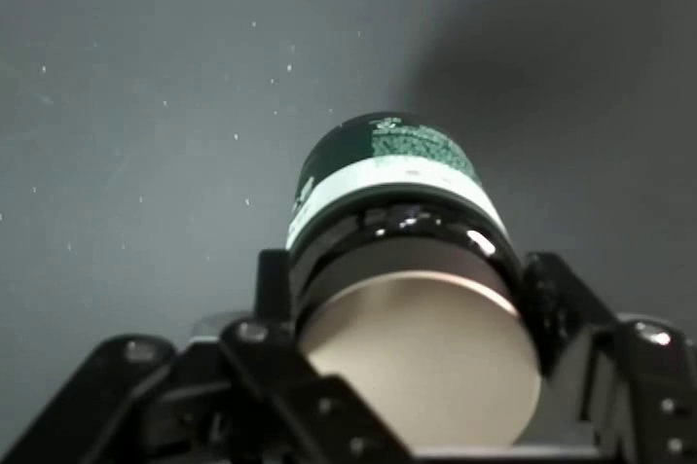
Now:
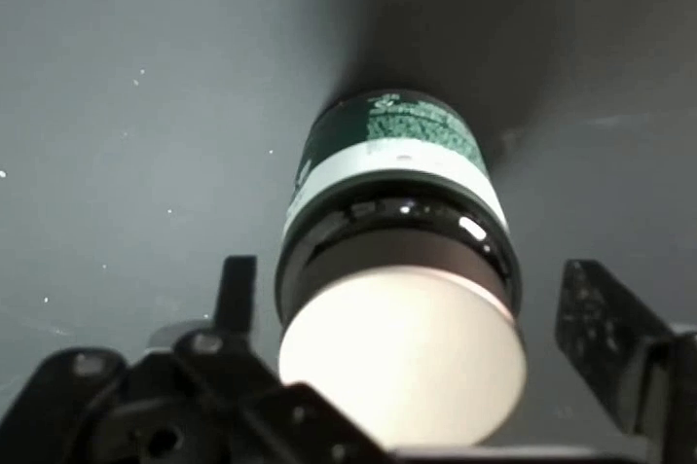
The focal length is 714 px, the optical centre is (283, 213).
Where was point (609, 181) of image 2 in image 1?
[489, 25]
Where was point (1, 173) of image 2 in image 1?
out of view
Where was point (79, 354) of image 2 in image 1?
on the gripper
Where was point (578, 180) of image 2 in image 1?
[466, 21]
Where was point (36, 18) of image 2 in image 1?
out of view
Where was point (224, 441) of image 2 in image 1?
on the gripper
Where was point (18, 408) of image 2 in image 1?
on the gripper
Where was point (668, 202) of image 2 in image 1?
[532, 51]
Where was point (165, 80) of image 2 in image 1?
out of view
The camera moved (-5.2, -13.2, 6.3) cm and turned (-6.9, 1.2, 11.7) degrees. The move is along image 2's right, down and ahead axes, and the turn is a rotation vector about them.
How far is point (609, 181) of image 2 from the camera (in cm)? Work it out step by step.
In image 1: (489, 25)
Lens distortion: small
Corrected for the turn = (489, 25) rotated by (6.9, -1.2, -11.7) degrees = (429, -107)
Parallax in y = -107 - 181 = -288 px
Pixels from centre = -107 - 213 = -320 px
Depth = (focal length × move down - pixels from centre × move ahead) / parallax = (714 × (-13.2) - (-320) × 6.3) / (-288) = (-9424.8 - (-2016)) / (-288) = -7408.8 / (-288) = 25.7 cm
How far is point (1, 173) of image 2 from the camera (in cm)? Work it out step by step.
In image 1: out of view, so can't triangulate
Depth by eye ≈ 28.3 cm
